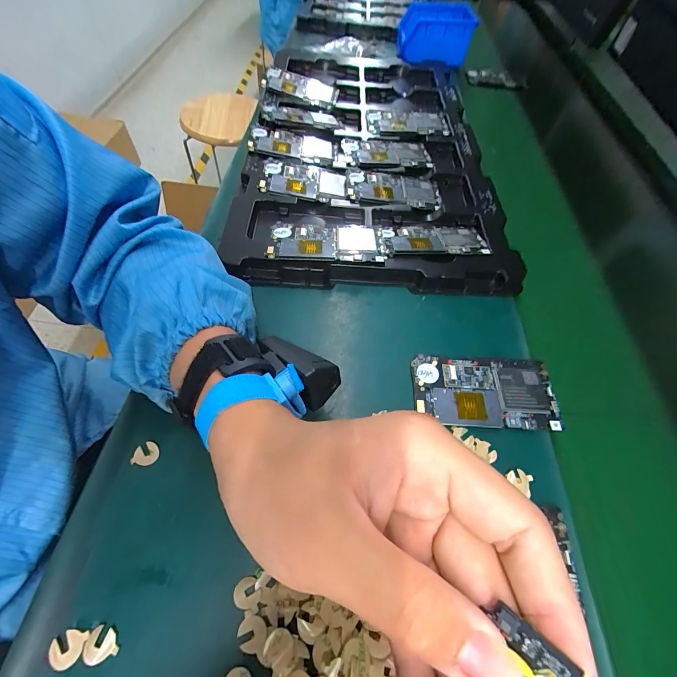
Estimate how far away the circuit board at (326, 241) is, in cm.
35.0
